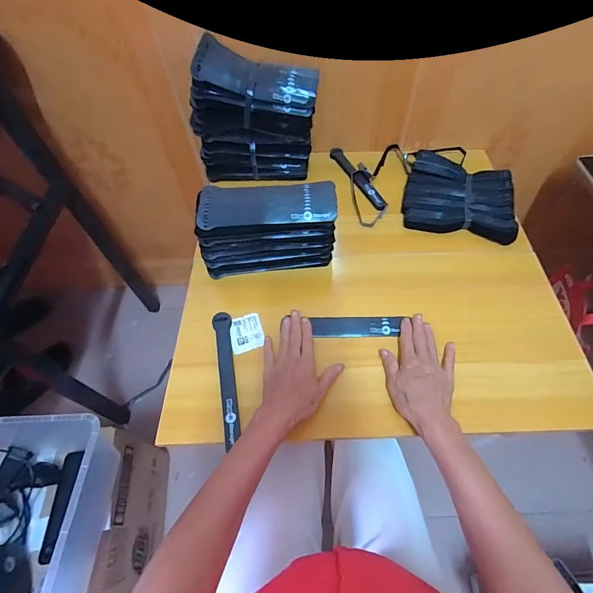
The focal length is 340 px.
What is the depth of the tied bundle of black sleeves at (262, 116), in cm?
64.1
